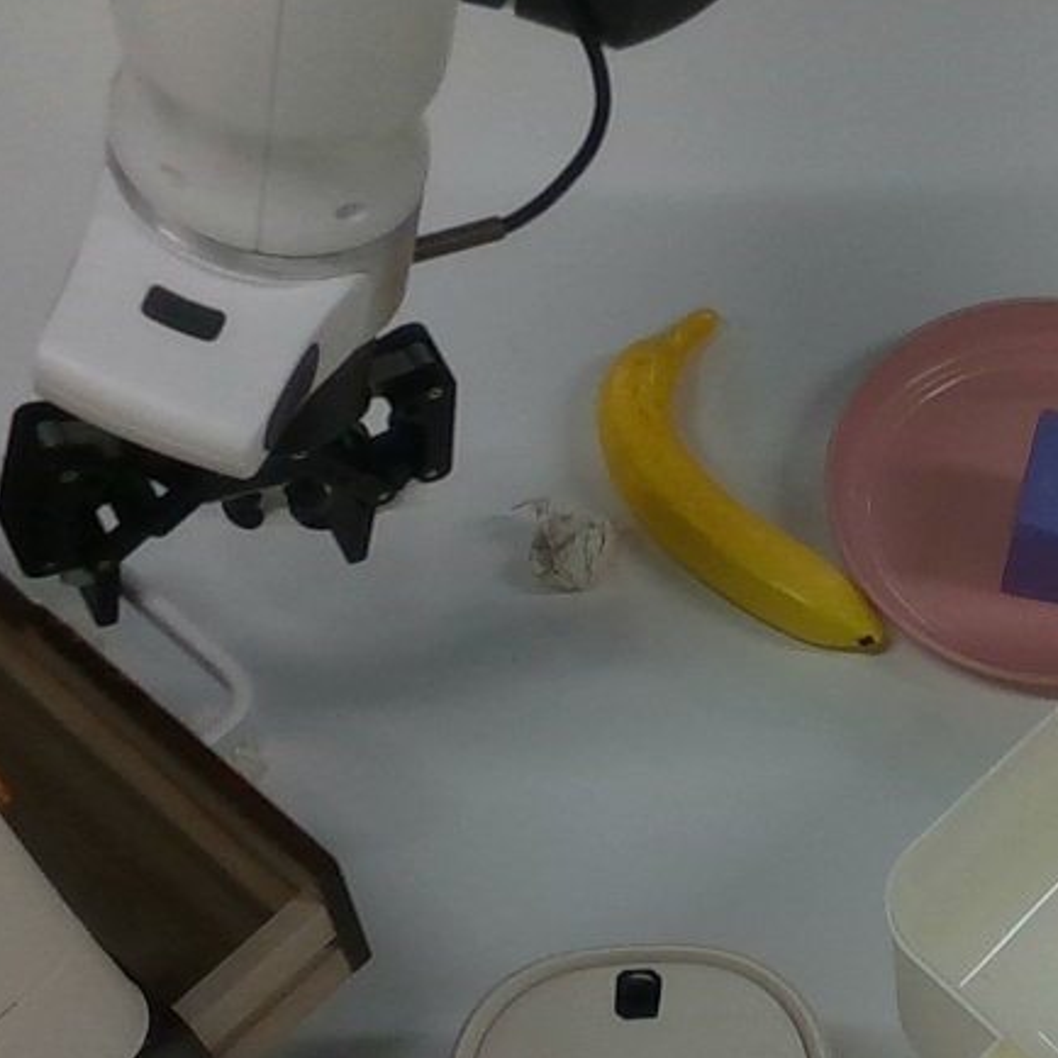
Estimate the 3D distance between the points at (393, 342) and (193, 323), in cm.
15.0
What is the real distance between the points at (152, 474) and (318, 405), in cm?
7.1
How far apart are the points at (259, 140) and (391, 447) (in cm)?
22.7
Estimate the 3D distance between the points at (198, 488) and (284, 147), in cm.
17.7
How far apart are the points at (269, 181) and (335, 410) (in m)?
0.12
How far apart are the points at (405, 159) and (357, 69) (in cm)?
5.5
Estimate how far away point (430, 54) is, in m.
0.56
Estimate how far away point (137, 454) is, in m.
0.69
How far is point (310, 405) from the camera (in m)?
0.67
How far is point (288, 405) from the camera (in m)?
0.61
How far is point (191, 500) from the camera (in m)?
0.71
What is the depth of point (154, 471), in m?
0.70
